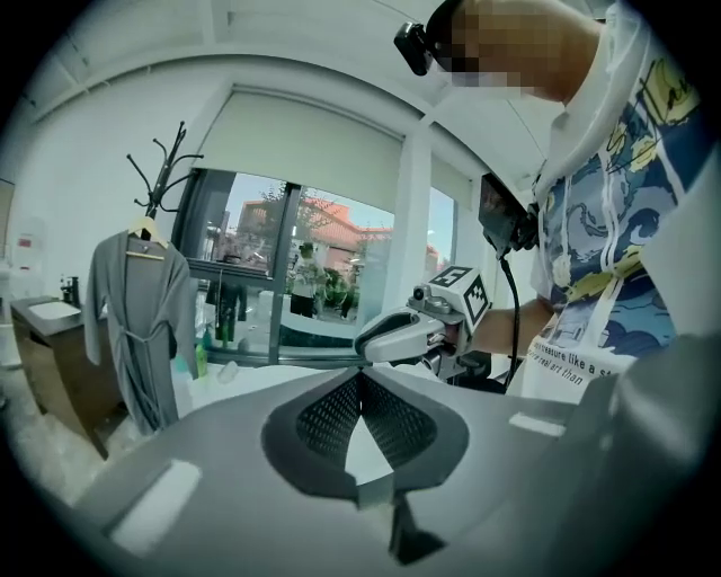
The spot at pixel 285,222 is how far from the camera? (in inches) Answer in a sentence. The depth is 39.7 in.
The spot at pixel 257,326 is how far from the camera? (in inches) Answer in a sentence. The depth is 40.3 in.
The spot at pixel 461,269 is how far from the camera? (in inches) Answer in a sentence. The depth is 9.2 in.
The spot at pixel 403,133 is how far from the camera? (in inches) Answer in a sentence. The depth is 46.9 in.
